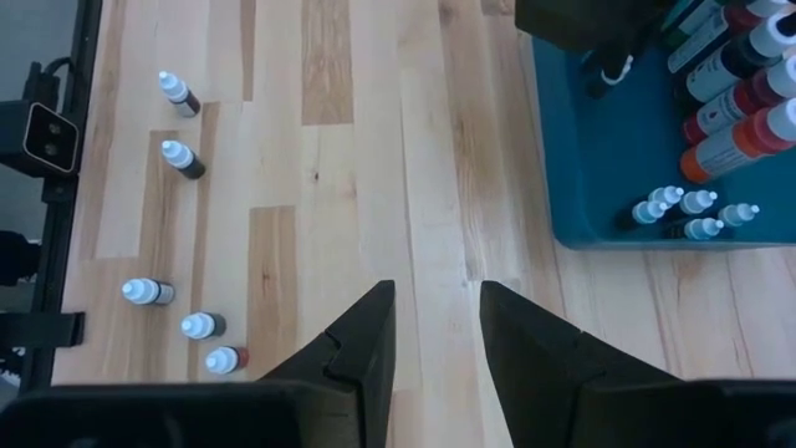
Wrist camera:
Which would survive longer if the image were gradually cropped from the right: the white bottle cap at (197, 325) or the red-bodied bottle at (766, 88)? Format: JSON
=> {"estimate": "the white bottle cap"}
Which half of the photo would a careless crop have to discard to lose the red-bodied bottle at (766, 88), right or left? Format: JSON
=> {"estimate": "right"}
